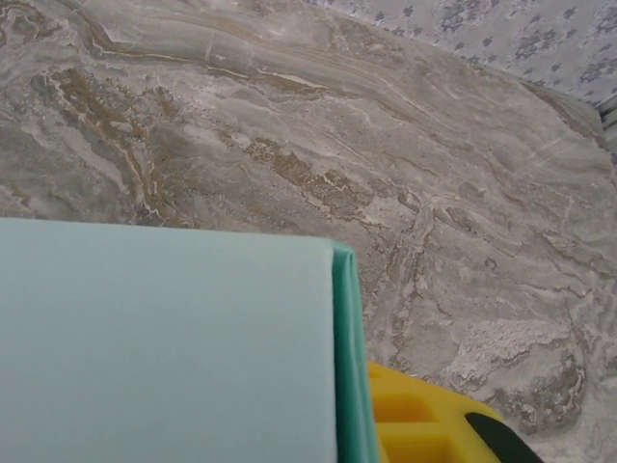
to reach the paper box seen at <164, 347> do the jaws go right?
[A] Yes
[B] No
B
